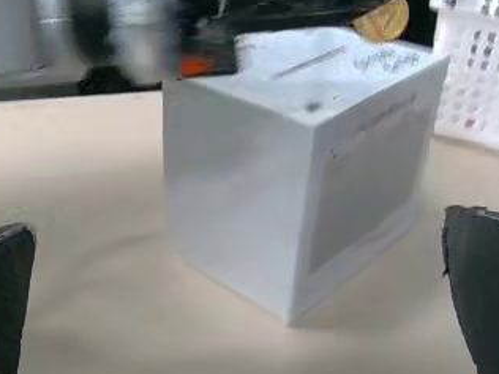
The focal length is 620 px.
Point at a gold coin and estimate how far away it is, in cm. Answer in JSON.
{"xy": [382, 19], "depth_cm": 28.0}
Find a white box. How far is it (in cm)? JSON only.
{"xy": [310, 175], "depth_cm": 33.2}
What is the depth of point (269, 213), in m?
0.36
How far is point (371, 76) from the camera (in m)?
0.38
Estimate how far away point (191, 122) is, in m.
0.40
